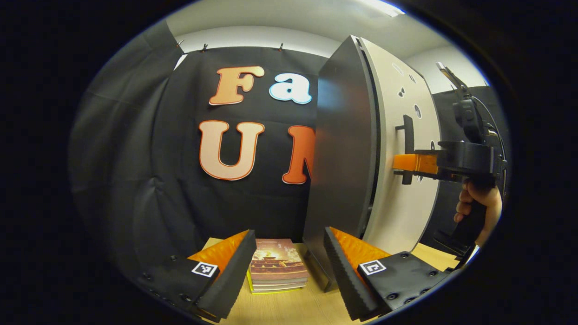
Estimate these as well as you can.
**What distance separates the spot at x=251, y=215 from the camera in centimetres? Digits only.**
67.2

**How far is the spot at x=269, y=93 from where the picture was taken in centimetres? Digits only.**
68.7

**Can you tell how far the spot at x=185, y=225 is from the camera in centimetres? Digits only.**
61.2

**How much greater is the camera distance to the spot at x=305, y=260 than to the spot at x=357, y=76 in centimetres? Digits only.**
21.7

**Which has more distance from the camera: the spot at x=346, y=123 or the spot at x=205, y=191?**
spot at x=205, y=191

